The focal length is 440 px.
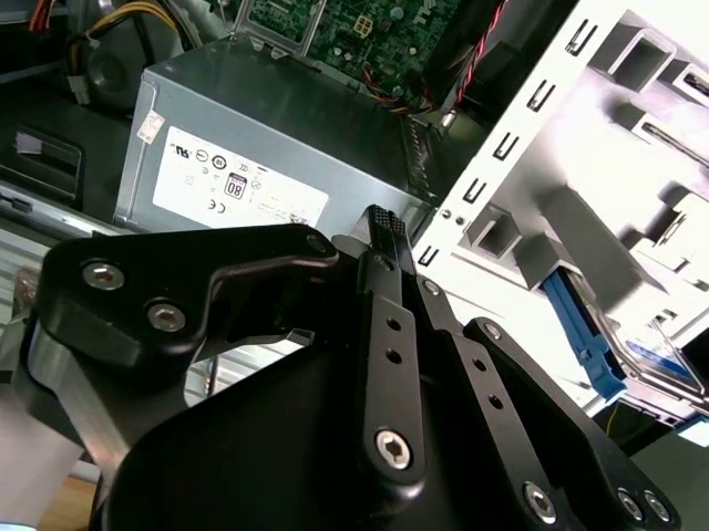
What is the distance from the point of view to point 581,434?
3.53 inches

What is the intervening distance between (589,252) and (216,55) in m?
0.27

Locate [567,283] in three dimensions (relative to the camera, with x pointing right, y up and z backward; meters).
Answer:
(0.171, -0.016, -0.347)

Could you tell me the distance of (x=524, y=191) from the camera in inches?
14.33

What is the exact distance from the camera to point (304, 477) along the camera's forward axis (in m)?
0.06

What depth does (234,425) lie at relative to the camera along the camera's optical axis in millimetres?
65

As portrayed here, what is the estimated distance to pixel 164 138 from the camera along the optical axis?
197 mm

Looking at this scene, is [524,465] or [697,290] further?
[697,290]

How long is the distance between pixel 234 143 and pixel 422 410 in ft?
0.50

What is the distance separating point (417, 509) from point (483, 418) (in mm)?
21

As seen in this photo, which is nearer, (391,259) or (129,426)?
(129,426)

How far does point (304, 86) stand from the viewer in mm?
264

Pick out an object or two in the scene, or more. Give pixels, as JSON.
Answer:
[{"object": "disk", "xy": [661, 358]}]

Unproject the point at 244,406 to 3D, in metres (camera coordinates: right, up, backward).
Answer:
(-0.017, -0.023, -0.069)

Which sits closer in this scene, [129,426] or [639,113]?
[129,426]

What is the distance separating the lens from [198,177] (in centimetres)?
20.6

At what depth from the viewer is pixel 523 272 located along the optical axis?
1.268ft

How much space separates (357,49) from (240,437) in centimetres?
28.8
